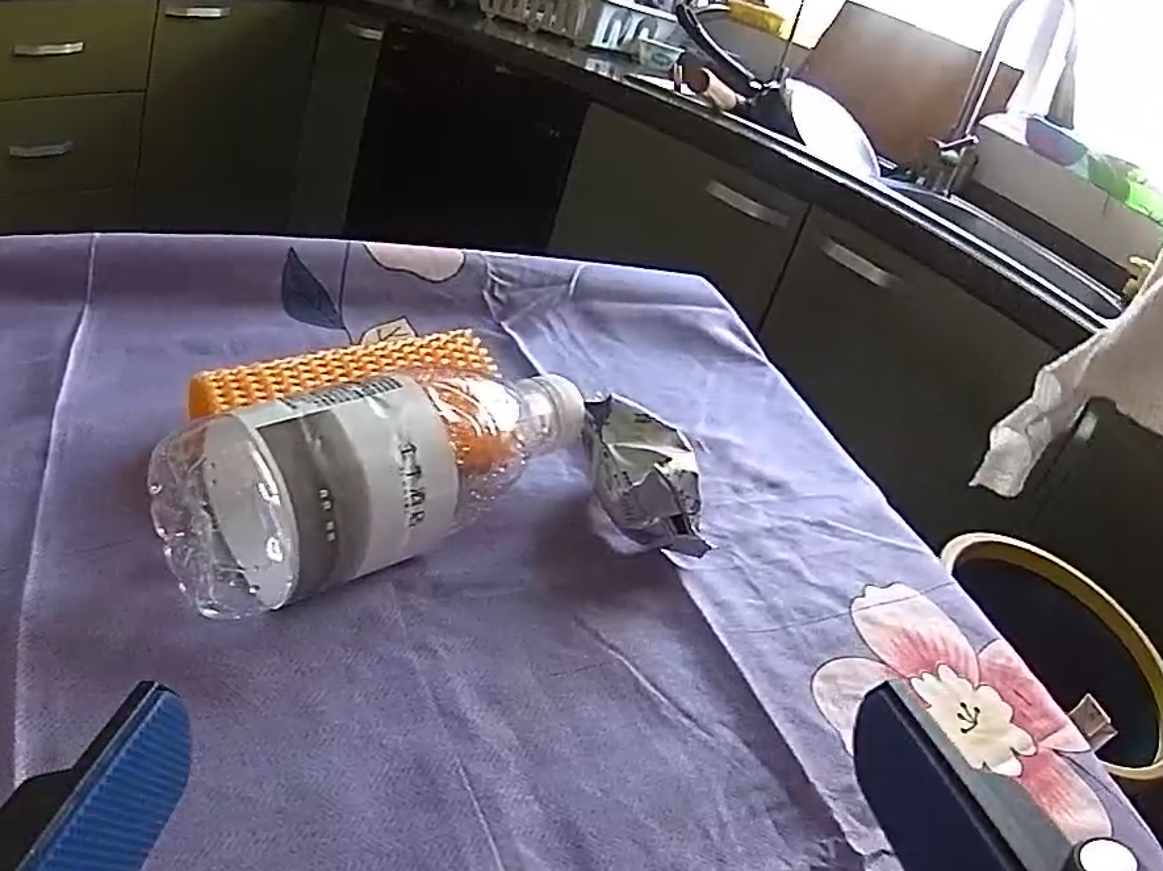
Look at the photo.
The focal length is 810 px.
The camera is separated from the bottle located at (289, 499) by 24.5 centimetres.
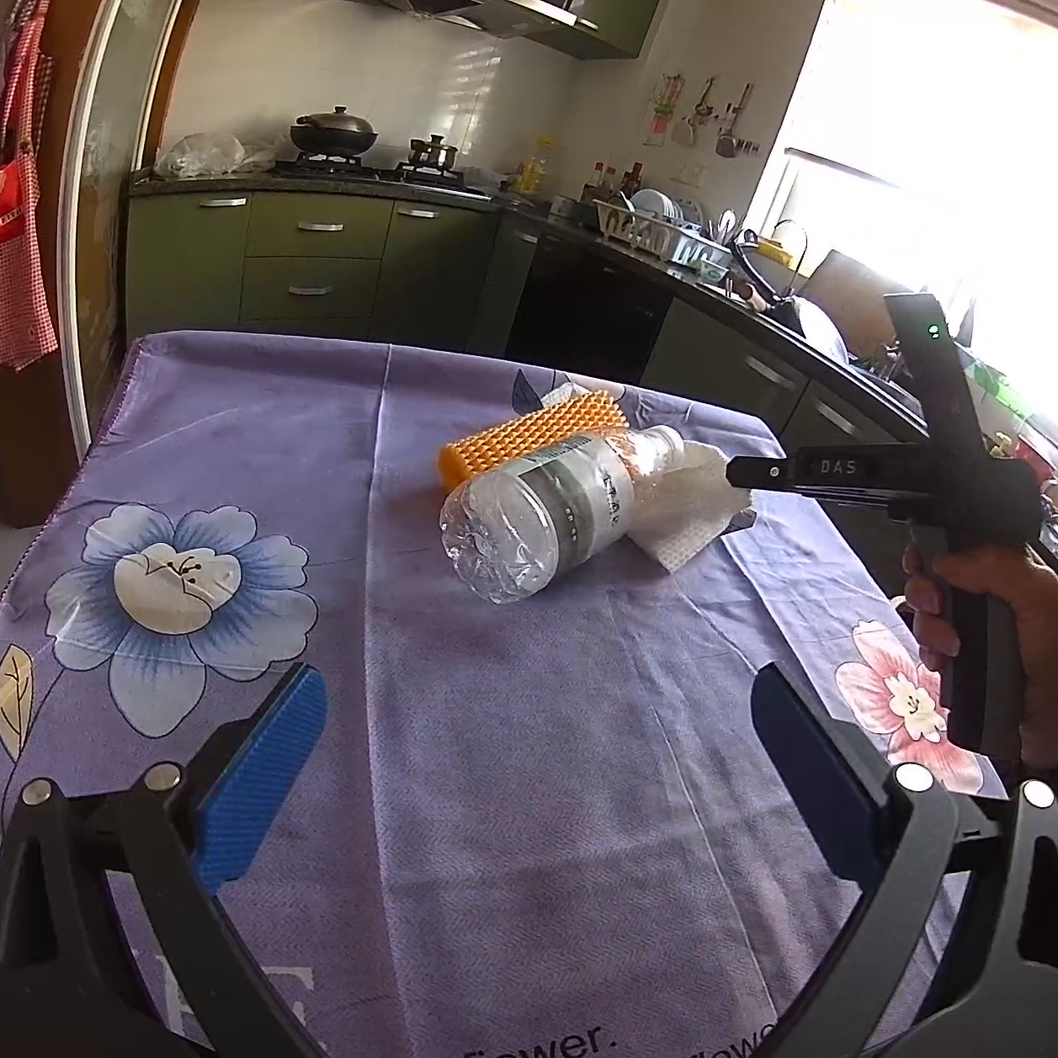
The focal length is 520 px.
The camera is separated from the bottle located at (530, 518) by 24.5 centimetres.
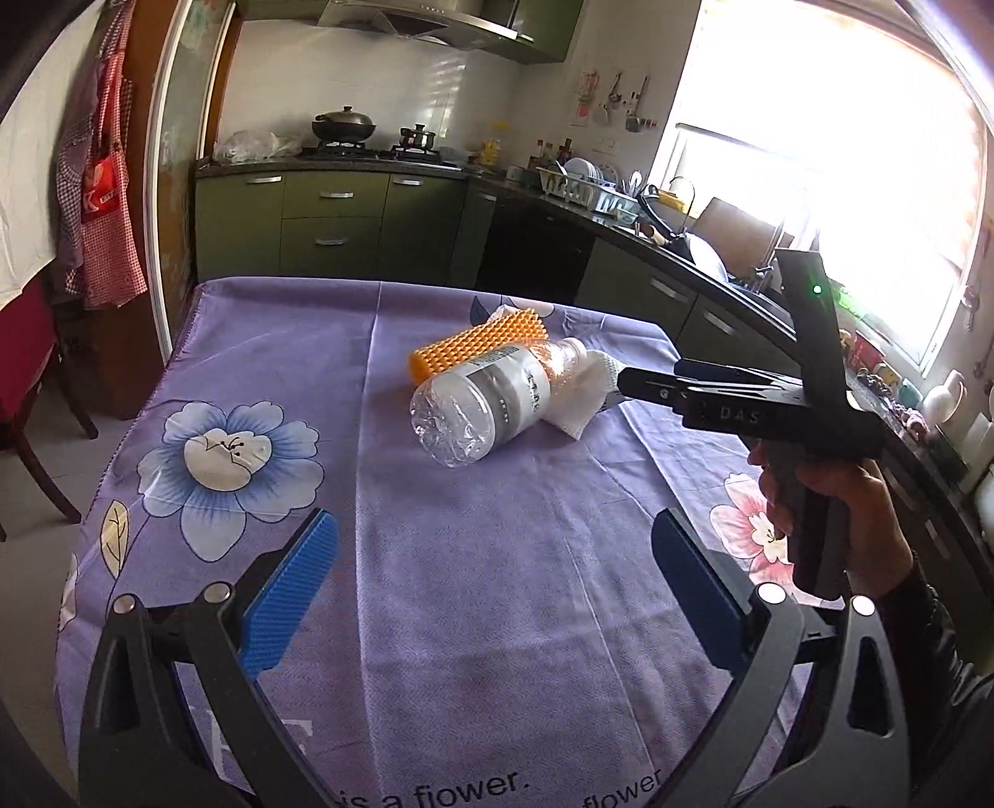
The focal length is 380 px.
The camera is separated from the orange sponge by 31.6 centimetres.
